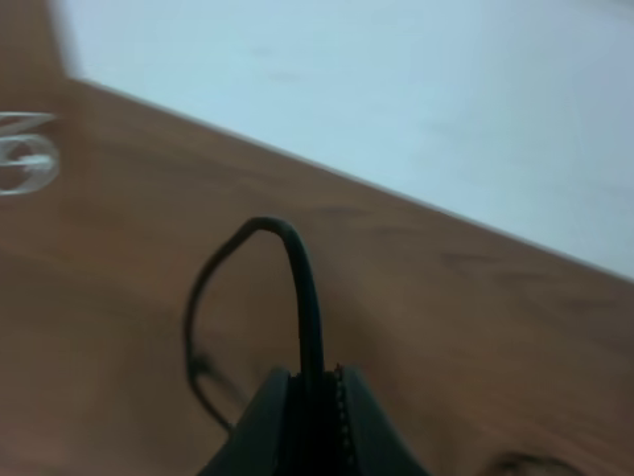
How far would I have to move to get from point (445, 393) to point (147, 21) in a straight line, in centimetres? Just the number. 67.5
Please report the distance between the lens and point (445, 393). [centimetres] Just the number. 52.1
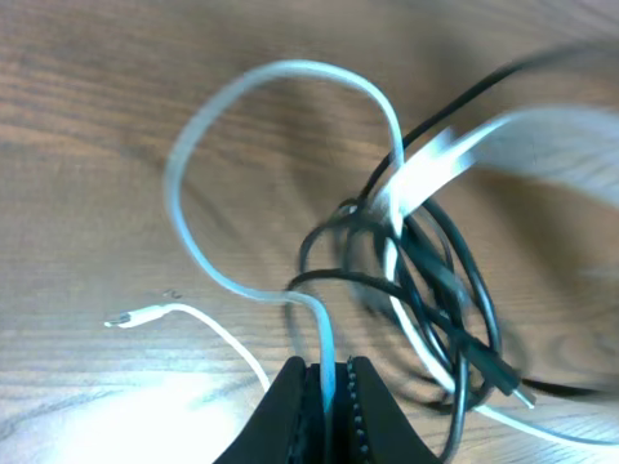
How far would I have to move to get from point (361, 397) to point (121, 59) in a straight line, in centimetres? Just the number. 36.5
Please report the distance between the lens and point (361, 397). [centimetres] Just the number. 7.3
